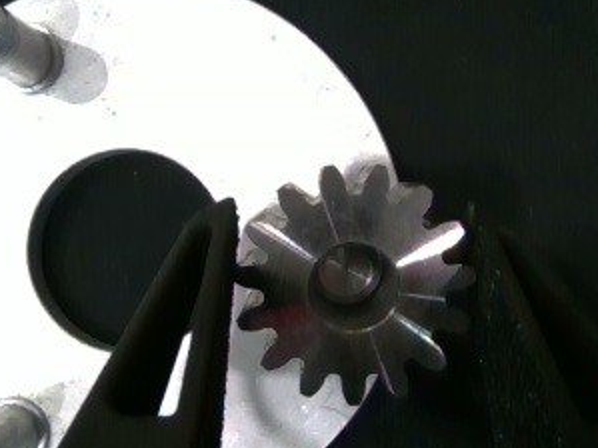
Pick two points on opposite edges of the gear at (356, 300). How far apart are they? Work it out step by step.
Real span: about 4.1 cm
Opposite edges: (356, 191), (356, 403)
Apparent span = 403 - 191 = 212 px
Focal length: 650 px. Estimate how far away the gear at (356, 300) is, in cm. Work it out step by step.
Distance = focal length * real span / apparent span = 650 * 4.1 / 212 = 12.6 cm
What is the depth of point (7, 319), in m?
0.163
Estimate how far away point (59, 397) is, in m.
0.163
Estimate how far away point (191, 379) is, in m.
0.082
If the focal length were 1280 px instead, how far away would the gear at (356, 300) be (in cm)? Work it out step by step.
Distance = focal length * real span / apparent span = 1280 * 4.1 / 212 = 24.8 cm
